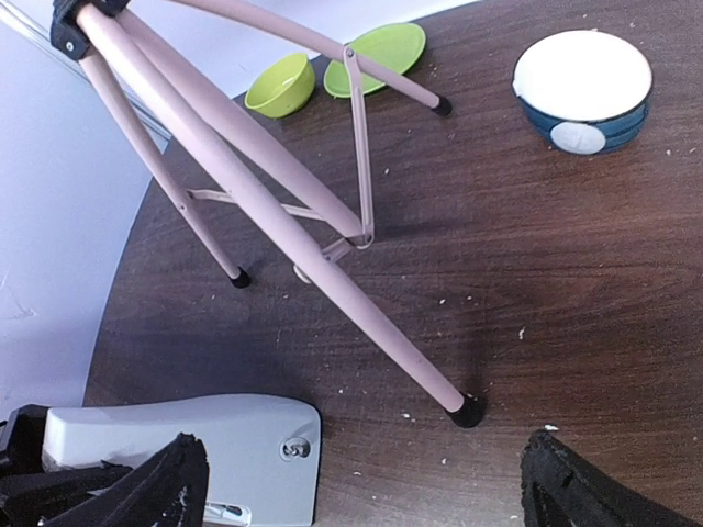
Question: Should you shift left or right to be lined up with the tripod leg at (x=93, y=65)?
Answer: left

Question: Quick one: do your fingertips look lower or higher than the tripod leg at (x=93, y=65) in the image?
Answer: lower

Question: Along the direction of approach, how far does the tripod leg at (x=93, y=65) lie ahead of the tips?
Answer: 10.9 centimeters

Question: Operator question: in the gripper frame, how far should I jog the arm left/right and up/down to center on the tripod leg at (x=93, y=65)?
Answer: 14.0 centimeters left, 12.4 centimeters up

